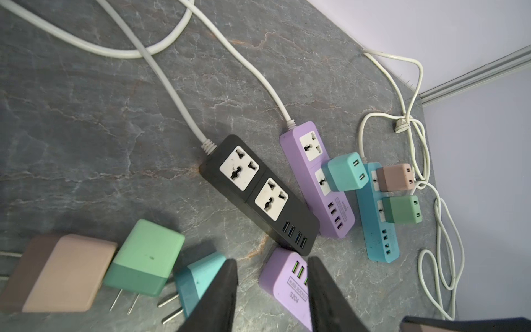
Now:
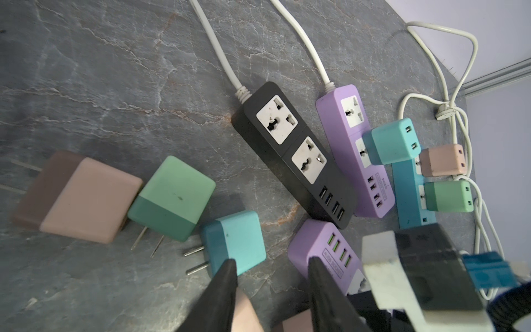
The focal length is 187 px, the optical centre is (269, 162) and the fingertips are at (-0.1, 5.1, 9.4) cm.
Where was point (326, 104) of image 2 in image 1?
[287, 141]
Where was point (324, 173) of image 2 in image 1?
[286, 208]
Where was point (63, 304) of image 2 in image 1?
out of view
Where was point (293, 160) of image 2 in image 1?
[256, 202]
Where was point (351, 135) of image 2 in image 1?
[311, 168]
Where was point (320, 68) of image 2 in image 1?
[281, 108]
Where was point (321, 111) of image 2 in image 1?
[284, 146]
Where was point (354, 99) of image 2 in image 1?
[312, 134]
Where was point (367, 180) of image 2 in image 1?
[327, 206]
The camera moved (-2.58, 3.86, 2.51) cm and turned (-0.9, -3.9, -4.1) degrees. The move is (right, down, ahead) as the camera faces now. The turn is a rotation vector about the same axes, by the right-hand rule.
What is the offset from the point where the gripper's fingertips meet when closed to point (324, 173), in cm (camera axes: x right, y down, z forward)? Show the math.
Match in image 1: (286, 208)
Lens distortion: small, but non-square pixels can throw off triangulation
Estimated depth ~ 19.5 cm
Right of the camera ~ 5.8 cm
Down from the camera ~ 1.0 cm
From the fingertips = (right, down, depth) - fingertips = (5.8, 1.0, 19.5) - (-0.1, 5.1, 9.4) = (5.9, -4.1, 10.1) cm
Between the fingers? no
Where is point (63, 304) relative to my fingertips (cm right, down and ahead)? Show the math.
Match in image 1: out of view, so can't triangulate
Estimated depth ~ 11.5 cm
Right of the camera ~ -12.7 cm
Down from the camera ~ 8.2 cm
From the fingertips = (right, down, depth) - fingertips = (-12.7, 8.2, 11.5) - (-0.1, 5.1, 9.4) = (-12.6, 3.1, 2.1) cm
Between the fingers? no
